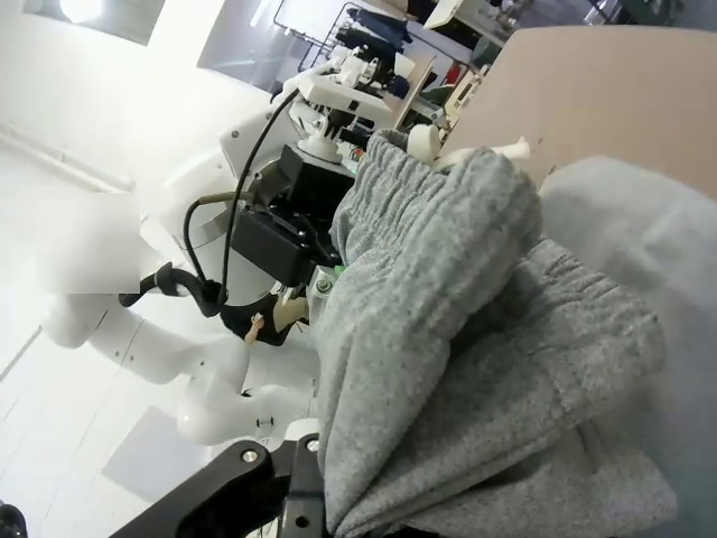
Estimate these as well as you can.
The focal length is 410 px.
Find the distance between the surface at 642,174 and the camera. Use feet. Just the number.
0.8
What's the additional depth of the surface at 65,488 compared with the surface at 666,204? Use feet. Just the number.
5.8
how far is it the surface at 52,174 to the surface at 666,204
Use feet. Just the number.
18.0
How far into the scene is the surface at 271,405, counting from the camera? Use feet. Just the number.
2.5
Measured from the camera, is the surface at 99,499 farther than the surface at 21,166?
no
